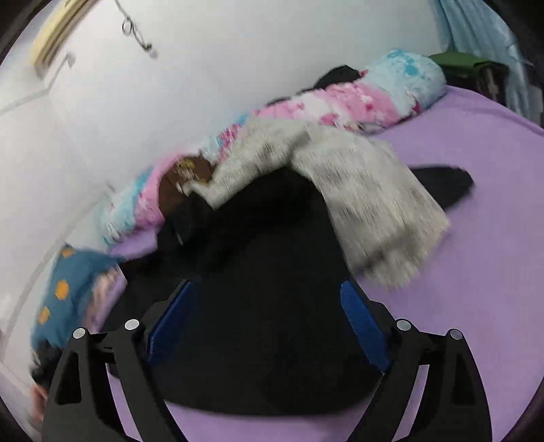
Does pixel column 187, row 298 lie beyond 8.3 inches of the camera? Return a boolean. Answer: False
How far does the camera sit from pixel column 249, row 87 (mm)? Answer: About 889 millimetres
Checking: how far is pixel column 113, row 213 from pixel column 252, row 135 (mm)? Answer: About 895 millimetres
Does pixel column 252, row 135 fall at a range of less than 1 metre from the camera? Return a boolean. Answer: True
